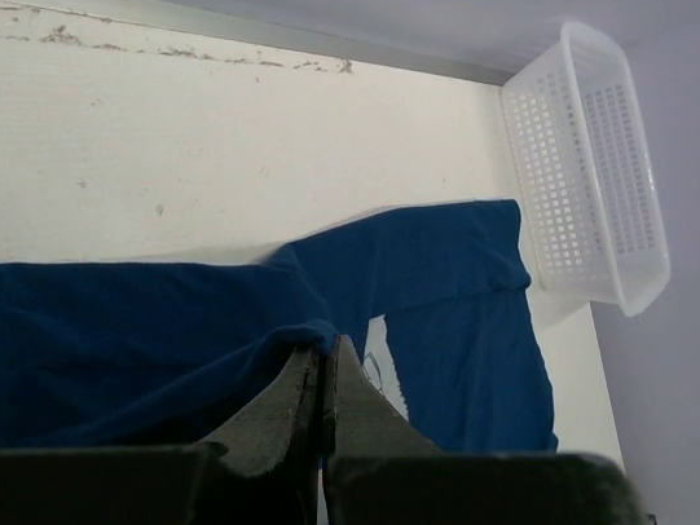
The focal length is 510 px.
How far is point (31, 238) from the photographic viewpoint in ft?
0.822

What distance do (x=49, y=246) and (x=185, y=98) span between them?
0.414 ft

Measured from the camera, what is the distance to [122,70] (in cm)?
29.5

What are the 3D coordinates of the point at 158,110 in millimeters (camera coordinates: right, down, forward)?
(-117, -93, 308)

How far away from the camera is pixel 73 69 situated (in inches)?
10.84

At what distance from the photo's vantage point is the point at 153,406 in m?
0.252

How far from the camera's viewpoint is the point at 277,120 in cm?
37.4

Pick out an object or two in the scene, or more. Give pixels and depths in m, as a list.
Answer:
- cloth [128, 342]: 0.263 m

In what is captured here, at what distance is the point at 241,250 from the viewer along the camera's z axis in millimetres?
336

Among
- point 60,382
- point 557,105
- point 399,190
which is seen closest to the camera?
point 60,382

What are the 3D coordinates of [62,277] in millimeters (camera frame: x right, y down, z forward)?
(-143, 7, 251)

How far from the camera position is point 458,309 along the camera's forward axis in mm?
499

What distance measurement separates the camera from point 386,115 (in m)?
0.467

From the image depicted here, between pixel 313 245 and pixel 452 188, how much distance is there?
0.214 metres

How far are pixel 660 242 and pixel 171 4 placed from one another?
71.7 cm

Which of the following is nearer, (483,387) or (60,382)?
(60,382)

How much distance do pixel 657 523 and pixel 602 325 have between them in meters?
0.336

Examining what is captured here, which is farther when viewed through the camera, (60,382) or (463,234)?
(463,234)
